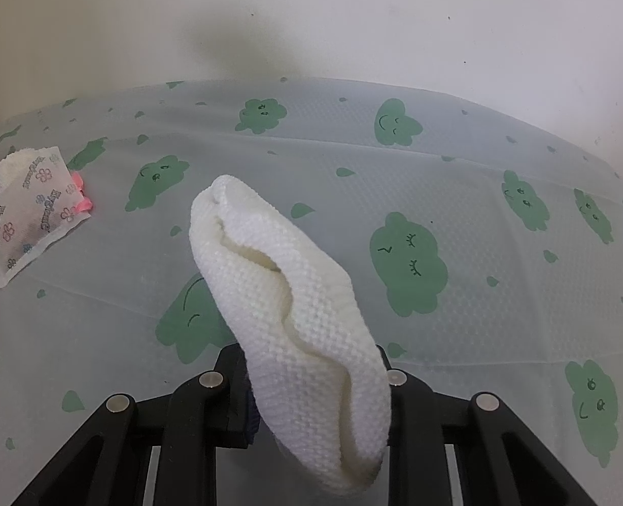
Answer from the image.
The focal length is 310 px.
**The point at (133, 226) — depth? In mm, please.**
174 mm.

**The point at (428, 85) — depth? In mm, please.**
276 mm.

**The point at (526, 206) — depth? In mm, please.**
190 mm.

**The point at (545, 377) — depth? In mm, please.**
111 mm.

